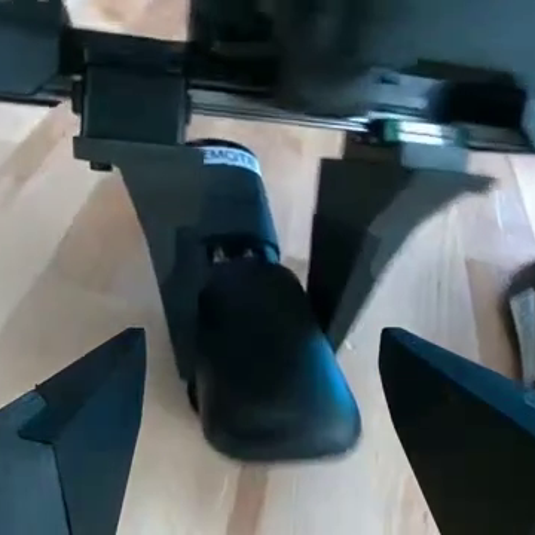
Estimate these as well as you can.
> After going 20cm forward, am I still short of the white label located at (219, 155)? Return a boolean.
False
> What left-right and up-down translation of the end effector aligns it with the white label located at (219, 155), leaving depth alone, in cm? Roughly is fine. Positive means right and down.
(-1, -3)
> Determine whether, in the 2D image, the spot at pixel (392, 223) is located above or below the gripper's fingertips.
Above
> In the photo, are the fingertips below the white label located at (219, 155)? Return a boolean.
True
